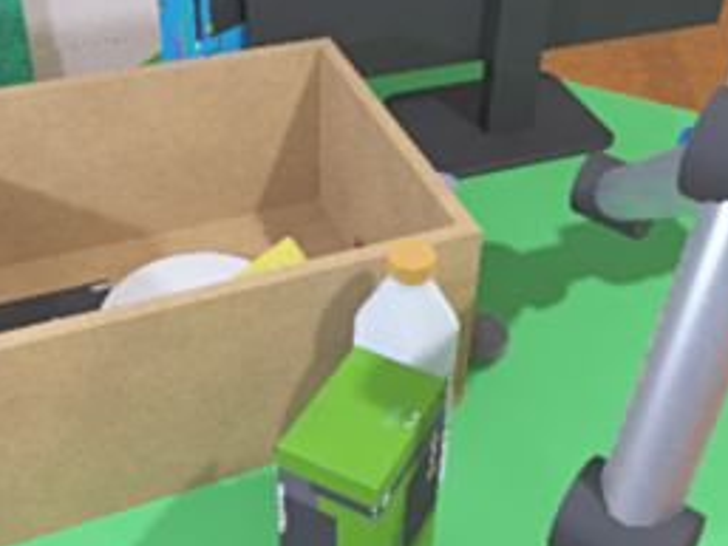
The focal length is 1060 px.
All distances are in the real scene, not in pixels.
The segment joining pixel 434,326 and pixel 239,239 has a length of 350 millimetres.
The actual distance between pixel 652,239 and pixel 567,145 is close to 157 millimetres.
In this photo, of pixel 695,1 and pixel 239,239, the one closer to the camera is pixel 239,239.
The distance between the camera and pixel 434,326 comes out to 677 millimetres.
The distance between the lens and pixel 491,57 is 1064 millimetres.
From the lens, pixel 652,239 is about 1001 millimetres away.
